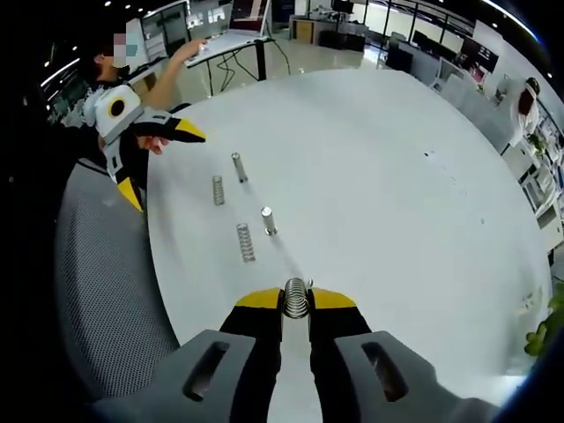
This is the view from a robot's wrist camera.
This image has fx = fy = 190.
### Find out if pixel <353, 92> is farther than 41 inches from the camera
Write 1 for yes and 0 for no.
0

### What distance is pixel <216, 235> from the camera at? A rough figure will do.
Around 10 inches.

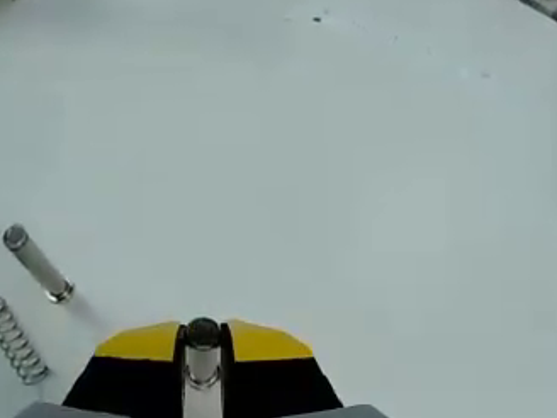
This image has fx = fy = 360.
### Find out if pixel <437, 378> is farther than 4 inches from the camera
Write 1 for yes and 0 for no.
1

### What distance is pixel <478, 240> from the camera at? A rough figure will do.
Around 9 inches.

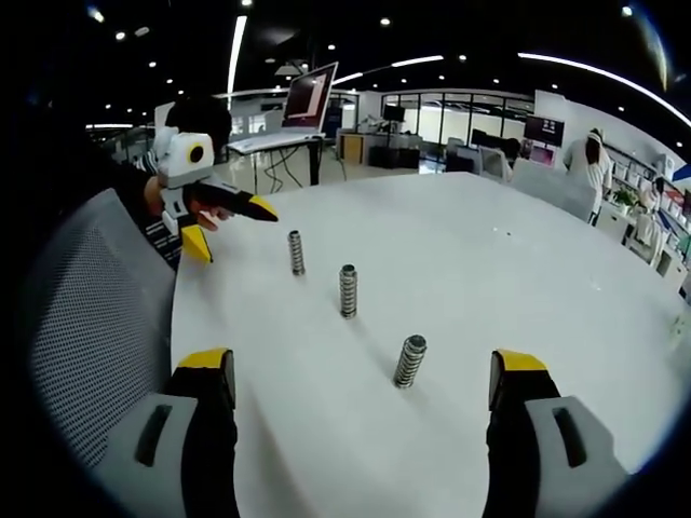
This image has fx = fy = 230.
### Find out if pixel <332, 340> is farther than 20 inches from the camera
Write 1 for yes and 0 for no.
0

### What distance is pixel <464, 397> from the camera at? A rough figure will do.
Around 6 inches.

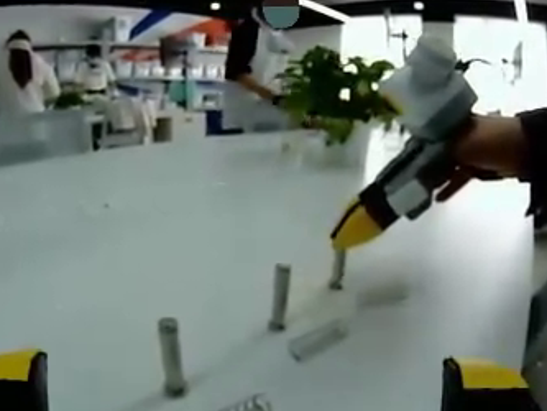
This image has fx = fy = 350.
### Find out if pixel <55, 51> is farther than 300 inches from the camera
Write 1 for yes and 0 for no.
0

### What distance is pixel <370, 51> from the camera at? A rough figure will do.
Around 187 inches.

